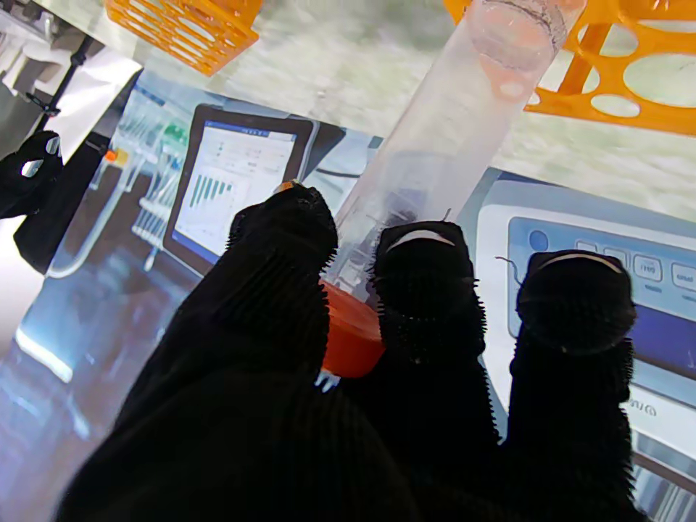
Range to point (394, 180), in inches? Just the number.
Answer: 4.8
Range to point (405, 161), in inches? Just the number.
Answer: 4.7
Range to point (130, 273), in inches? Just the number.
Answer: 37.4
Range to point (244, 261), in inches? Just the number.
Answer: 3.1
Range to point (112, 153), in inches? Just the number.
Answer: 41.8
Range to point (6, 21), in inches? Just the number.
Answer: 49.5
